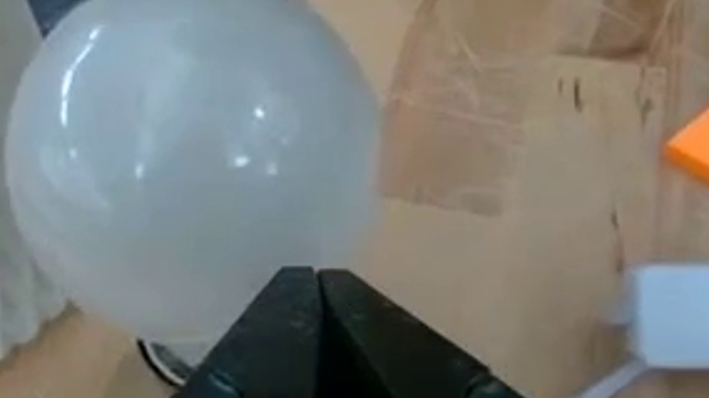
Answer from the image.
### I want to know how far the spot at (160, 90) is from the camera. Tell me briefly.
Roughly 0.106 m.

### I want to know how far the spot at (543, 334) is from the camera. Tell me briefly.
Roughly 0.240 m.

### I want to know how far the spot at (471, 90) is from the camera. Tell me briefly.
Roughly 0.304 m.

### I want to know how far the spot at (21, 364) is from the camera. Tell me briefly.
Roughly 0.239 m.

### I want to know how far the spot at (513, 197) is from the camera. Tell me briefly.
Roughly 0.271 m.

